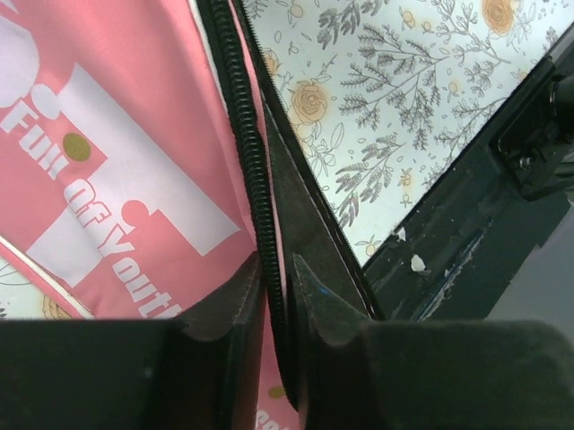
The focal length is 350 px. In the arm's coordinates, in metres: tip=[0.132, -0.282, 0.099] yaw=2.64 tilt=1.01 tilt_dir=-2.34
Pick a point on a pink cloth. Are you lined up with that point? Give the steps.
Pink cloth: pixel (122, 193)
Where the gripper would land if it went straight down: (228, 255)
Error right in the picture ≈ -0.063 m
Error up in the picture ≈ 0.034 m
Picture right, in the arm's axes = (cos(yaw), sin(yaw)) = (cos(2.64), sin(2.64)) = (-0.877, 0.481)
Picture up, in the arm's axes = (-sin(yaw), cos(yaw)) = (-0.481, -0.877)
Move = error right · picture right + error up · picture up = -0.063 · (-0.877, 0.481) + 0.034 · (-0.481, -0.877) = (0.039, -0.060) m
Goal = tip + move = (0.132, -0.282) + (0.039, -0.060) = (0.171, -0.342) m
Distance to move = √(0.039² + (-0.060)²) = 0.072 m
Lined up (within 0.02 m)? 0.072 ≥ 0.02, so no
